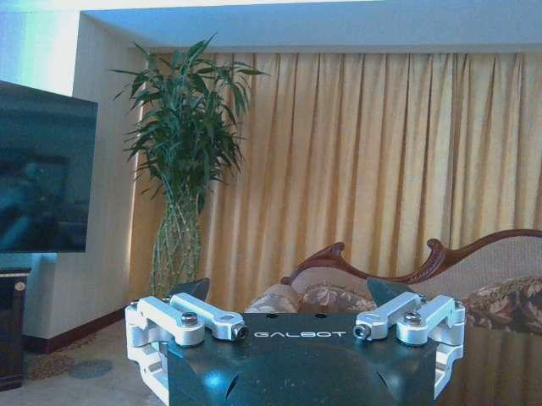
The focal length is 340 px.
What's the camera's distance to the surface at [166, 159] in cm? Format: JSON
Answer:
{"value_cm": 205}
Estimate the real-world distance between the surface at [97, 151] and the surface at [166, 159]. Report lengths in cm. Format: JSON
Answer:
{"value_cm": 76}
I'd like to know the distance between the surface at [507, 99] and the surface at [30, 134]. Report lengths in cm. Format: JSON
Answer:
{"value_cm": 318}
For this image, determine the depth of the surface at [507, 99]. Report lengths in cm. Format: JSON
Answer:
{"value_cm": 244}
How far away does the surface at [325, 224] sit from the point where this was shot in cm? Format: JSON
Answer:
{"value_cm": 262}
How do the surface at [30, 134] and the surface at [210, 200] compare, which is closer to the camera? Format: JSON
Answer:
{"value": "surface at [30, 134]"}
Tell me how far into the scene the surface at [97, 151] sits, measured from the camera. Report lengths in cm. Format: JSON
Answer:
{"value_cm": 245}
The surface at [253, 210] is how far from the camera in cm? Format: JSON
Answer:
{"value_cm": 276}
